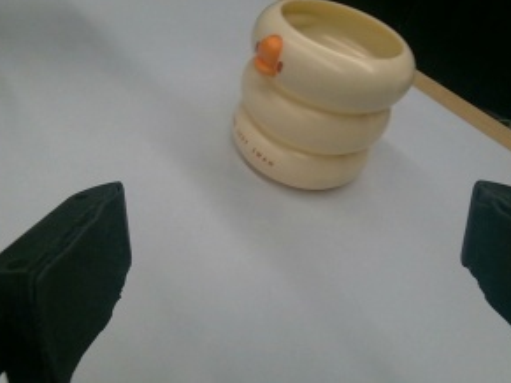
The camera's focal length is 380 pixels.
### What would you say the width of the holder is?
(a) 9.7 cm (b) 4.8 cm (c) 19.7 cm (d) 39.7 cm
a

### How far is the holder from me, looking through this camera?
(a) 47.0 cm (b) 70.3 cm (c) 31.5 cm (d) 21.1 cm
d

